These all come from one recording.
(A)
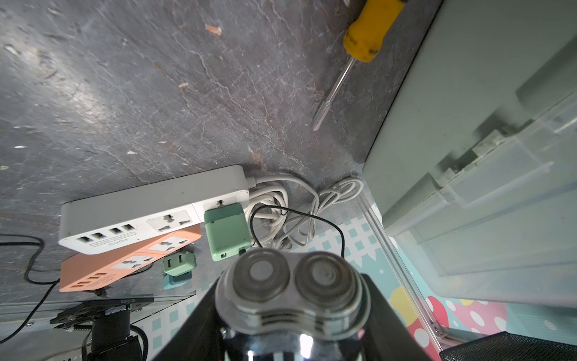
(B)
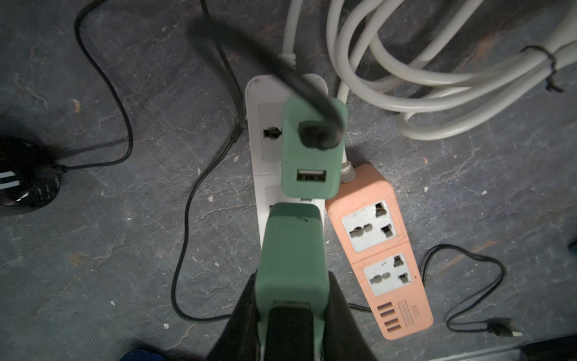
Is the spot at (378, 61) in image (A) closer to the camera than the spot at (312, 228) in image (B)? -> No
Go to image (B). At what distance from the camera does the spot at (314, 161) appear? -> Approx. 83 millimeters
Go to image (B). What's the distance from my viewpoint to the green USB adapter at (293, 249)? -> Approx. 92 millimeters
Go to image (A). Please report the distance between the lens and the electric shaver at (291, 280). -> Approx. 63 millimeters
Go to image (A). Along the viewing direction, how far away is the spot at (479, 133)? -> Approx. 143 millimeters
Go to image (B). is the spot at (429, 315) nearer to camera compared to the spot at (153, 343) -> Yes
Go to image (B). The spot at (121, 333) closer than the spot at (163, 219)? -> No
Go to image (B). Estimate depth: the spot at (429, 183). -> Approx. 172 millimeters
